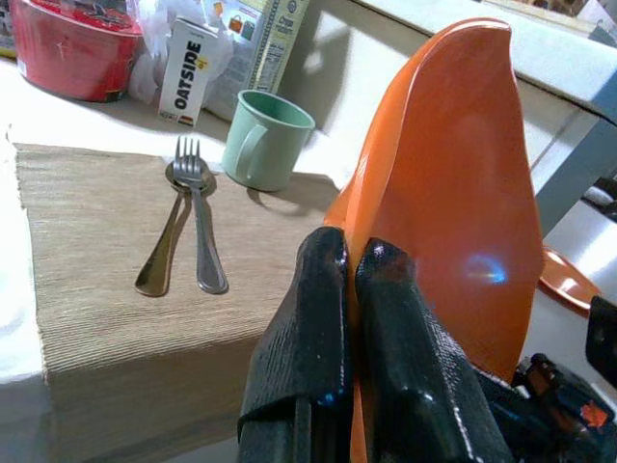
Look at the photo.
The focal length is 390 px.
So how far away from us is the pale green mug at (265, 140) in this picture? Round it. 0.38 metres
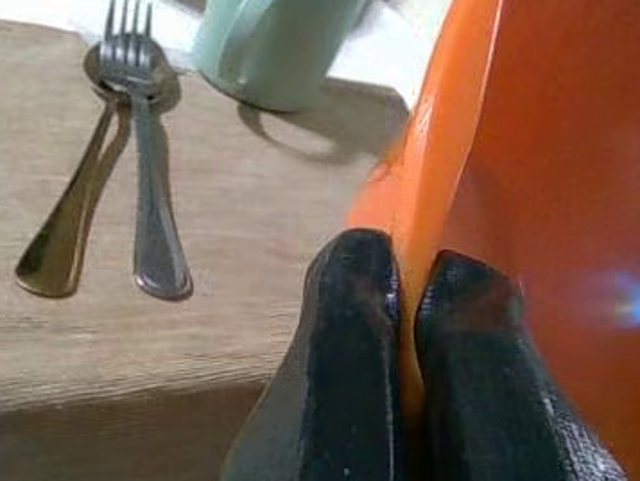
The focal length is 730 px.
So how far away from us is the mint-green mug at (276, 31) in this picture? Round it. 0.37 metres
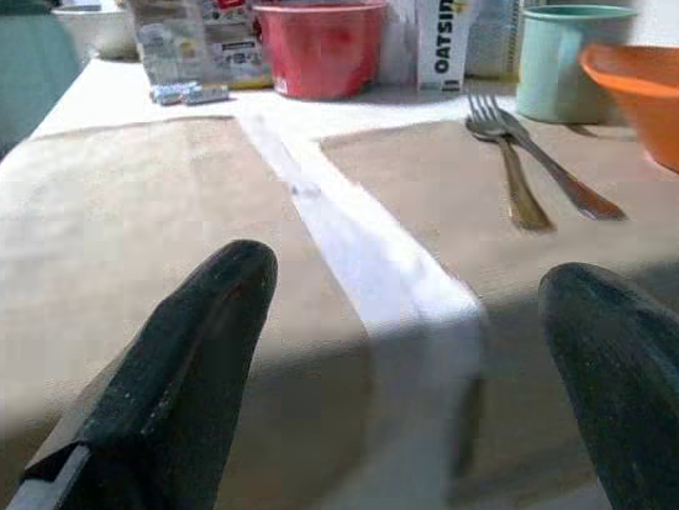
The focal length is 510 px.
So how far away from us is the brown placemat at (547, 241) in this picture? Round it. 0.23 metres
